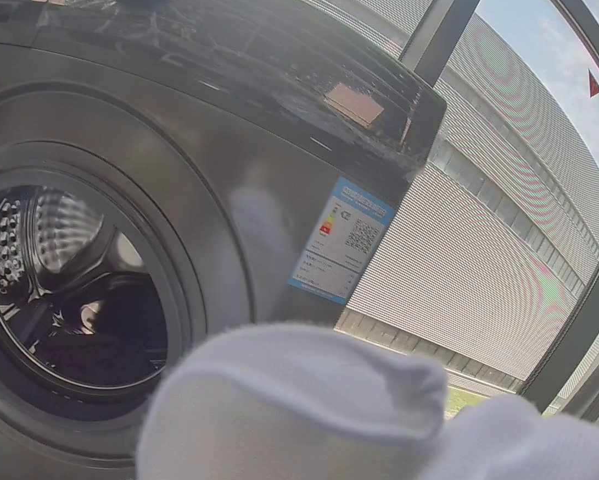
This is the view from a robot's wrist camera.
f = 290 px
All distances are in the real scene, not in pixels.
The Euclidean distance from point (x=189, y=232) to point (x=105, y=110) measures thirteen centimetres.
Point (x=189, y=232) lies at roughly twenty-five centimetres from the camera.
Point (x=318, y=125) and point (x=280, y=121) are three centimetres apart.
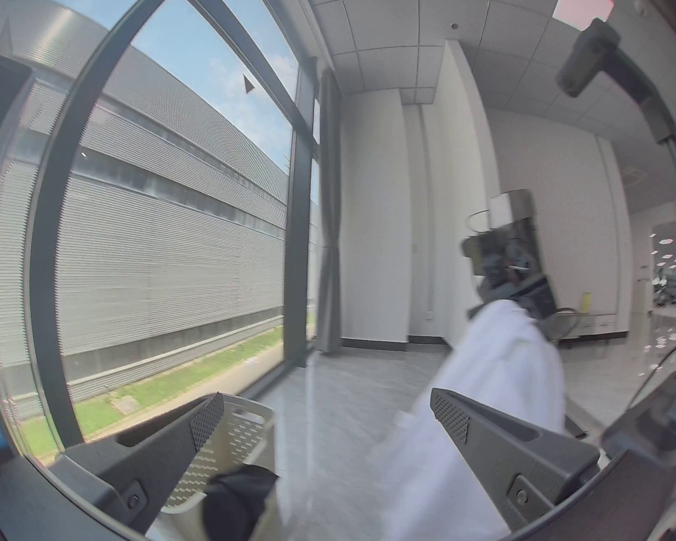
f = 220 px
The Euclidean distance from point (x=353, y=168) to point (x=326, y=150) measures forty-two centimetres.
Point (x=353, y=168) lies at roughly two hundred five centimetres from the camera.
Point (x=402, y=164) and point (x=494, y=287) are two hundred three centimetres apart.
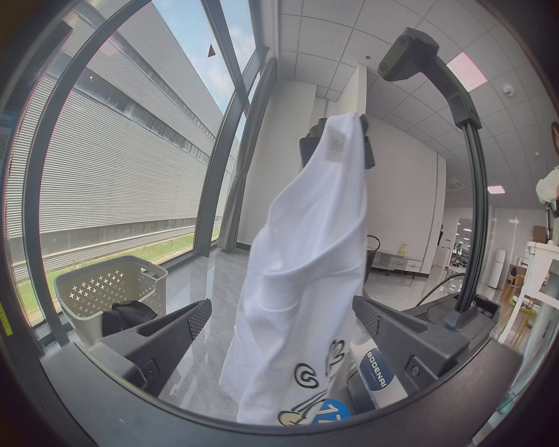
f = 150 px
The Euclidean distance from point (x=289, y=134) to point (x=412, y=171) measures two hundred forty-eight centimetres.
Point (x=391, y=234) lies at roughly two hundred thirty-seven centimetres from the camera.
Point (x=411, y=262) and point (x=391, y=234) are seventy-four centimetres apart.
